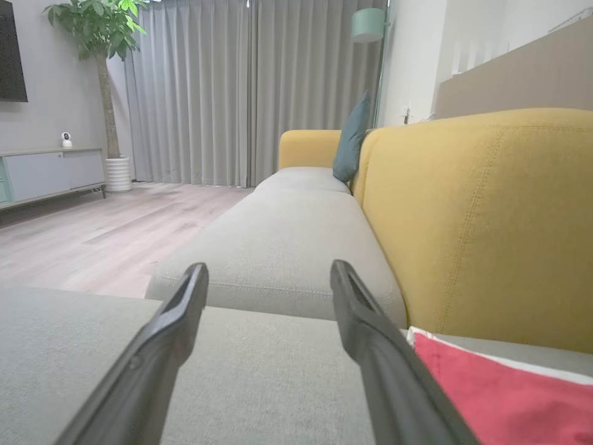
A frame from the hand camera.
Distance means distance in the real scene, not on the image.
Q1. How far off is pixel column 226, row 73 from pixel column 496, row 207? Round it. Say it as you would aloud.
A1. three hundred seventy-three centimetres

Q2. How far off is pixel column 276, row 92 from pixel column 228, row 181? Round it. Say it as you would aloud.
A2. one hundred eighteen centimetres

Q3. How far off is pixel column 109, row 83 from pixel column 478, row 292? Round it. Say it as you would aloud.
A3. three hundred ninety-two centimetres

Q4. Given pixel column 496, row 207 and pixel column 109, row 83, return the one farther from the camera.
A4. pixel column 109, row 83

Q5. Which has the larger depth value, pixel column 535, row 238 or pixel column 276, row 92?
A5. pixel column 276, row 92

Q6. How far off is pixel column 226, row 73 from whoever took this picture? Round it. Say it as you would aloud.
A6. three hundred sixty centimetres

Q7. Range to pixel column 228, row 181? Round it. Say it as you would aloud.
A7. three hundred eighty-eight centimetres

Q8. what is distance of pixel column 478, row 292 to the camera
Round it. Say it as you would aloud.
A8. fifty-one centimetres

